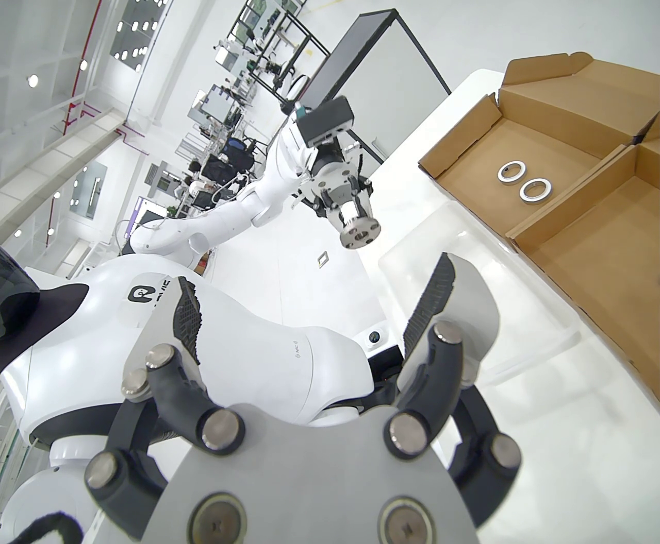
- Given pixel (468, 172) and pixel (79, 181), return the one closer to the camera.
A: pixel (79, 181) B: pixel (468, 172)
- B
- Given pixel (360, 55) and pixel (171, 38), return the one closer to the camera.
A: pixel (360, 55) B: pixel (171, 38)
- A
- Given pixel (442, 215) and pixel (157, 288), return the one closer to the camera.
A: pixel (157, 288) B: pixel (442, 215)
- A
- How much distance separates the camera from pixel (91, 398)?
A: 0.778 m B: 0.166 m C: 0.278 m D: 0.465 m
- C
